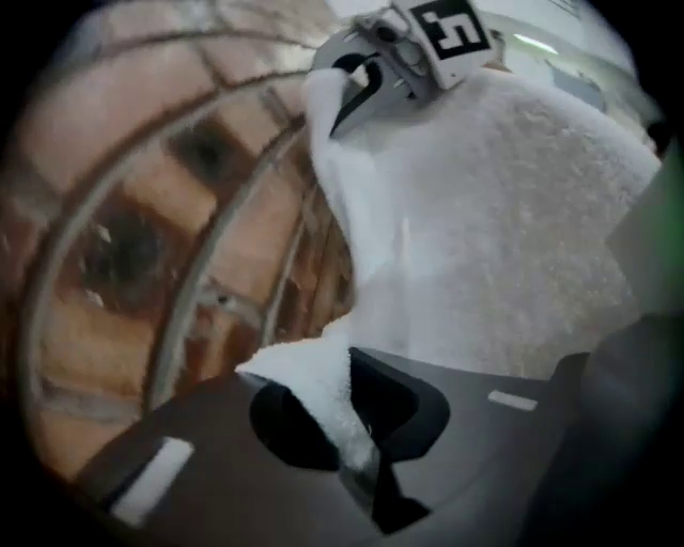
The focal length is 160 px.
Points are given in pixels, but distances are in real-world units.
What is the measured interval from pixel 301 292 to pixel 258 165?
118 mm

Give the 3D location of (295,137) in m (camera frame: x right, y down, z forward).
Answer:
(-0.049, -0.143, 0.138)

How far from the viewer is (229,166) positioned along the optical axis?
0.082 m

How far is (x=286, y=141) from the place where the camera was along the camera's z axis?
0.128 m

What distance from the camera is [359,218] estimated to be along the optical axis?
5.78 inches

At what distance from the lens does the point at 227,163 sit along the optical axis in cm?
8.1

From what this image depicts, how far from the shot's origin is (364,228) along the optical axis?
0.146 m

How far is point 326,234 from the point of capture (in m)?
0.200

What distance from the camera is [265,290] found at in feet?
0.377

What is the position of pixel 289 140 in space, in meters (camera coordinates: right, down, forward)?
(-0.053, -0.132, 0.130)

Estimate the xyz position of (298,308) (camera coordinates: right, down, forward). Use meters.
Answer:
(-0.041, 0.034, 0.148)

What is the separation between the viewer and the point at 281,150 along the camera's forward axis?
0.124 meters

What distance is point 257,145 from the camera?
0.327 ft
